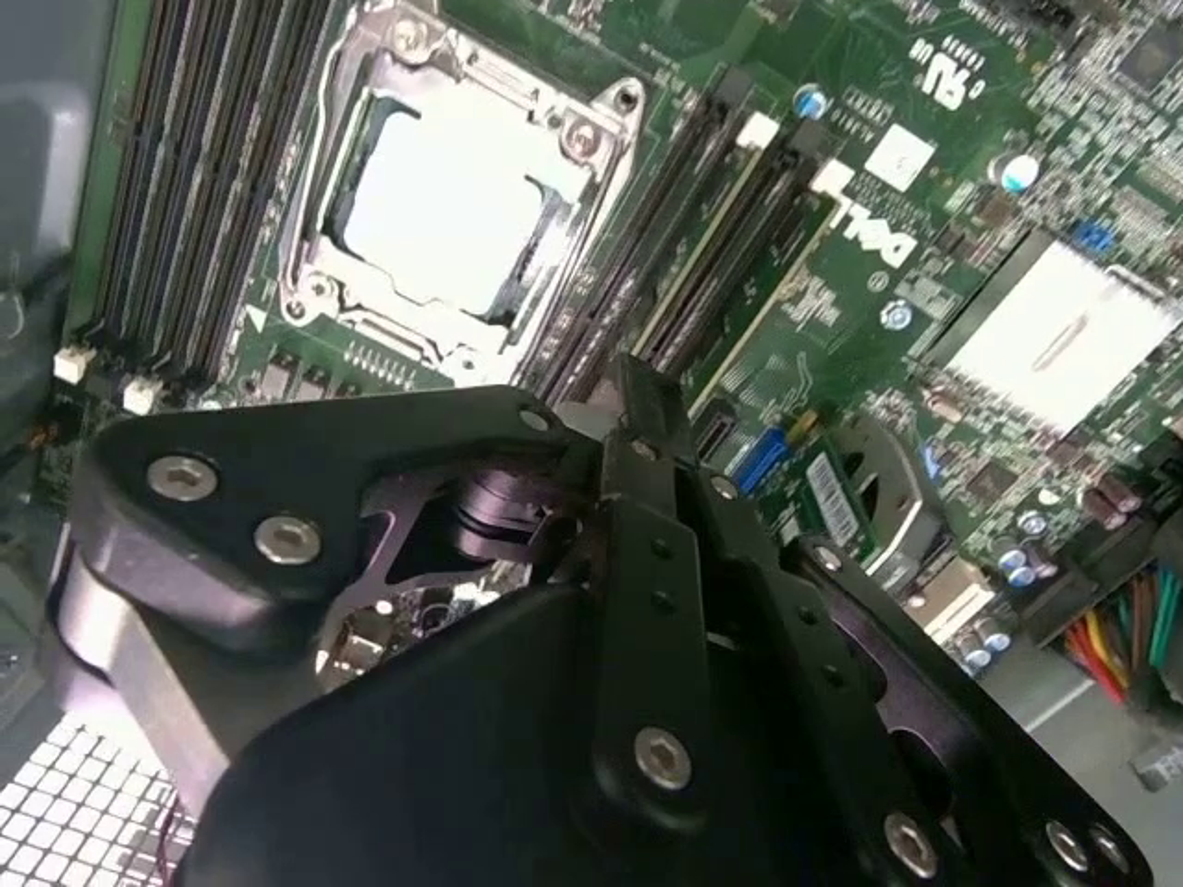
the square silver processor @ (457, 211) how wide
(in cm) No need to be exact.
Approx. 7 centimetres.
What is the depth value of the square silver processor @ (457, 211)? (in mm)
Approx. 188 millimetres.
